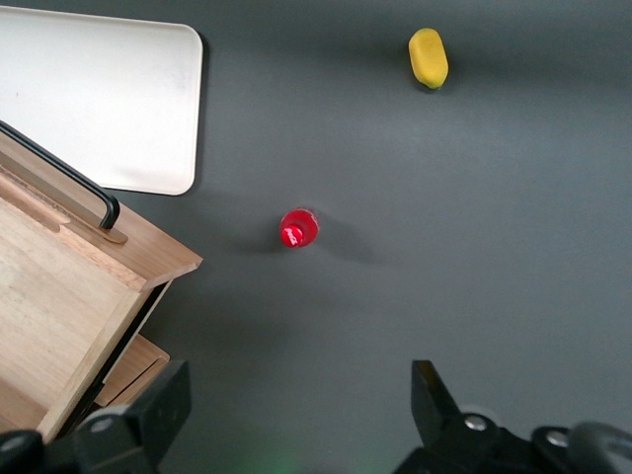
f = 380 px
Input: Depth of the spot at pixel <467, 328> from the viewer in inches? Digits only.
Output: 26.0
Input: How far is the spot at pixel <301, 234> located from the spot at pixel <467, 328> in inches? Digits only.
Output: 14.8
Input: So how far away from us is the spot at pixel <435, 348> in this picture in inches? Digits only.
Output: 26.3
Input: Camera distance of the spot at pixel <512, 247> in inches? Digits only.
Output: 25.1
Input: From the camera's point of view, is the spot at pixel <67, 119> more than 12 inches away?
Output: yes
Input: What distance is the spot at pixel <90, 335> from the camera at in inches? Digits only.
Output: 17.1
